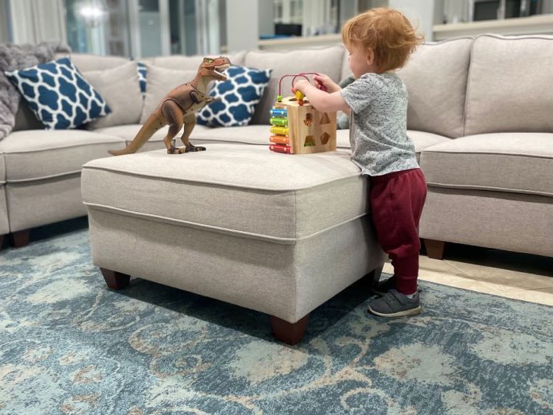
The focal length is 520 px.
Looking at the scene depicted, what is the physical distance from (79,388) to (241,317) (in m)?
0.50

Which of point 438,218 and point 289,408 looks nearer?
point 289,408

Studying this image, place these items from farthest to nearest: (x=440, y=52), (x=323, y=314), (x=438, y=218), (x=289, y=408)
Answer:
1. (x=440, y=52)
2. (x=438, y=218)
3. (x=323, y=314)
4. (x=289, y=408)

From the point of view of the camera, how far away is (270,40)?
16.4 feet

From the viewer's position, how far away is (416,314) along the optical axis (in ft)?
5.09

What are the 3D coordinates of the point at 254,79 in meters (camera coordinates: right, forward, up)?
(-0.12, 2.76, 0.68)

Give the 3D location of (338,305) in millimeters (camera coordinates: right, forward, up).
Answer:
(188, 1610, -300)

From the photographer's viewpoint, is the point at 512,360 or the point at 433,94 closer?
the point at 512,360

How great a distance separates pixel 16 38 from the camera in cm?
580

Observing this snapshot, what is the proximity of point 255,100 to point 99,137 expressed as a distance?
0.83 m

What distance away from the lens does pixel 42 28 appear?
587 cm

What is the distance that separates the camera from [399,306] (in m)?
1.53

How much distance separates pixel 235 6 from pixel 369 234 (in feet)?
14.7

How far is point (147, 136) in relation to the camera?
1800 mm

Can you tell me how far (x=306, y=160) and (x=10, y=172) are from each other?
135 cm

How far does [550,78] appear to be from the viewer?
2.09 meters

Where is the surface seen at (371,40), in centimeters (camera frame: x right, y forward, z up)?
(26, 143, 46)

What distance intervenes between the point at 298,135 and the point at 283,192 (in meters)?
0.40

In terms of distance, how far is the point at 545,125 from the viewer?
2.12m

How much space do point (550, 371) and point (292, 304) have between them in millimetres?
614

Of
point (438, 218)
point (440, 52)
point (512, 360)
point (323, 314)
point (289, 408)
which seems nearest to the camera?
point (289, 408)

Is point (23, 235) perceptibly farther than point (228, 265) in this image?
Yes

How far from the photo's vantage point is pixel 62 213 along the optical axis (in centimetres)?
236
